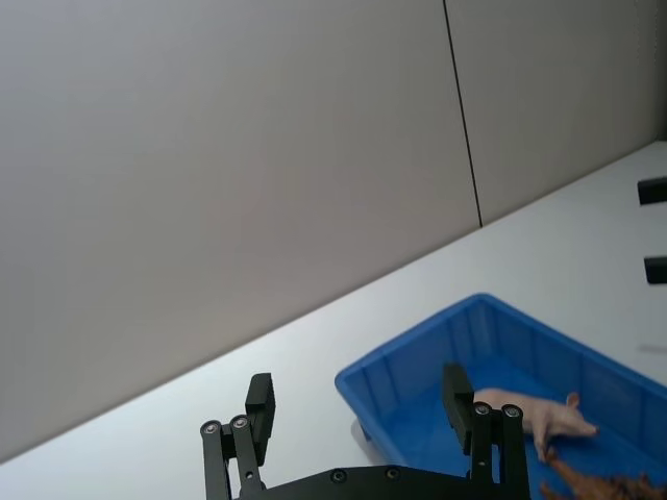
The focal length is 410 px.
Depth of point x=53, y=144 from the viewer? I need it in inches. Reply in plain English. 17.0 inches from the camera.
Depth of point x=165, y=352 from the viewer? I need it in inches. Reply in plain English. 21.3 inches from the camera.
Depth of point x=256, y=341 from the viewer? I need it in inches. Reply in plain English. 22.2 inches from the camera.
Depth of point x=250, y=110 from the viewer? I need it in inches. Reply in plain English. 19.6 inches from the camera.
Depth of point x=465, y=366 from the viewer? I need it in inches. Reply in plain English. 16.0 inches from the camera.
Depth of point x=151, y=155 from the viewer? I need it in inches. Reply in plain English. 18.6 inches from the camera.
